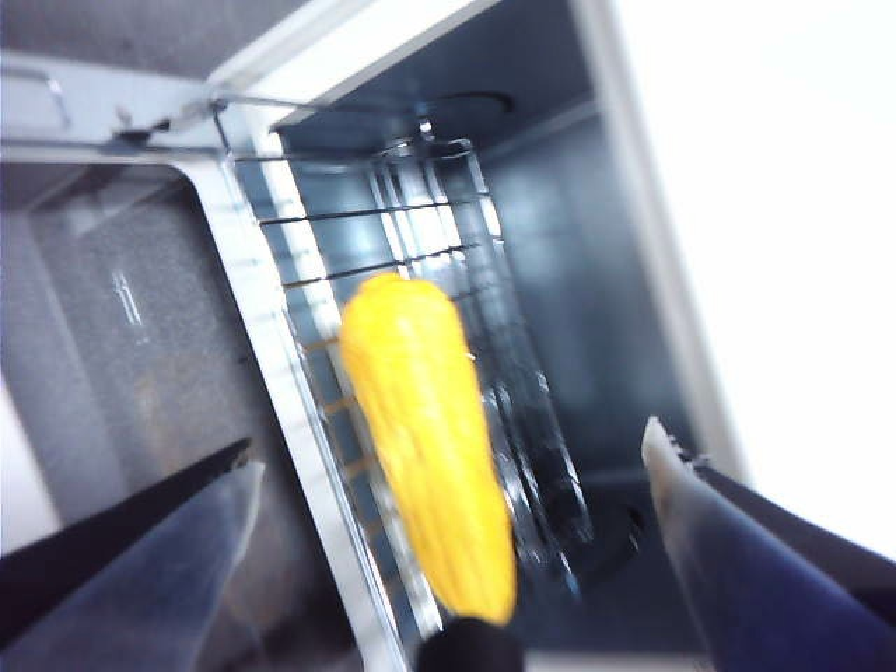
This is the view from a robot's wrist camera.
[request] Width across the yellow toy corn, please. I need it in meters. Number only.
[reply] 0.041
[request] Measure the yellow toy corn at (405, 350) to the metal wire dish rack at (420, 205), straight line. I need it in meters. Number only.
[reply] 0.187
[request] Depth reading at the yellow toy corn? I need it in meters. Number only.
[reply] 0.213
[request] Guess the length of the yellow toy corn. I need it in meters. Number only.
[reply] 0.130
